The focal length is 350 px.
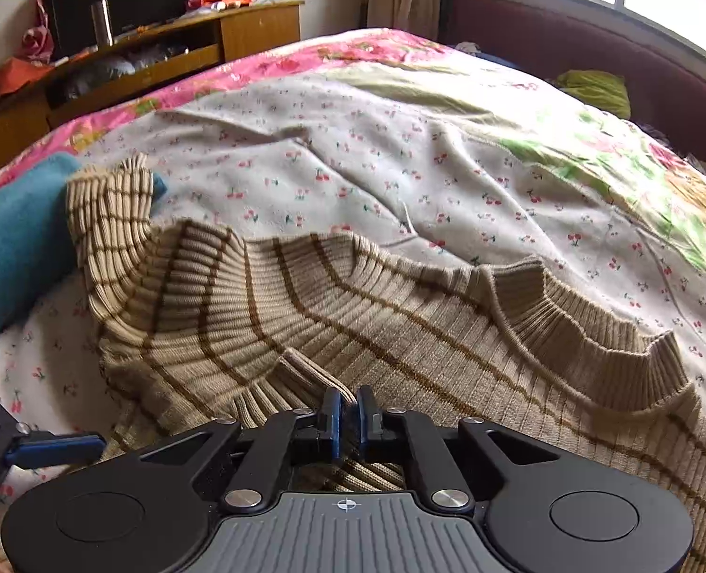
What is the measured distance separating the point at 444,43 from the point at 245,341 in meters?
2.176

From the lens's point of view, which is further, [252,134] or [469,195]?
[252,134]

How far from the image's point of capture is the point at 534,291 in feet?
0.648

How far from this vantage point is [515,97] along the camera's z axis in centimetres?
58.1

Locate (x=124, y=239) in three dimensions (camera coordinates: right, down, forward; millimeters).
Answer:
(-162, -36, 213)

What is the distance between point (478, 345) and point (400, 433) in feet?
0.353

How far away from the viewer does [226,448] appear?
0.253 feet

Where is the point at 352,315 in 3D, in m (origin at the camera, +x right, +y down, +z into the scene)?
(-0.001, 0.016, 0.196)

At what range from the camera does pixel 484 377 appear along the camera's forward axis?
172 mm

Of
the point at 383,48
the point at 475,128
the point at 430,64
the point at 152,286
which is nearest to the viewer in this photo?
the point at 152,286

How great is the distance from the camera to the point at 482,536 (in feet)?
0.140

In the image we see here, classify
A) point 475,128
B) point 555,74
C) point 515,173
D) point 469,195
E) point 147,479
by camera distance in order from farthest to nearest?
point 555,74 → point 475,128 → point 515,173 → point 469,195 → point 147,479

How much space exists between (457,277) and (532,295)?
0.050 meters

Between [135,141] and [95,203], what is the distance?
0.256 metres

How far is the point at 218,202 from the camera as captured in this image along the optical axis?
26.2 cm

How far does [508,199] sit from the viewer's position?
11.19 inches

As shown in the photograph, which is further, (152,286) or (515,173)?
(515,173)

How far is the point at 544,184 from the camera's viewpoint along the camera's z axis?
31.7 centimetres

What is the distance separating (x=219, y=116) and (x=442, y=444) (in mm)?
442

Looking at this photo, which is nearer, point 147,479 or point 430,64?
point 147,479

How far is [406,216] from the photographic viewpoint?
0.916ft

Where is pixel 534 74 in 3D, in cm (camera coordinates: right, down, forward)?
(93.9, -112.1, 141.4)

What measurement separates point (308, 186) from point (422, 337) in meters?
0.167
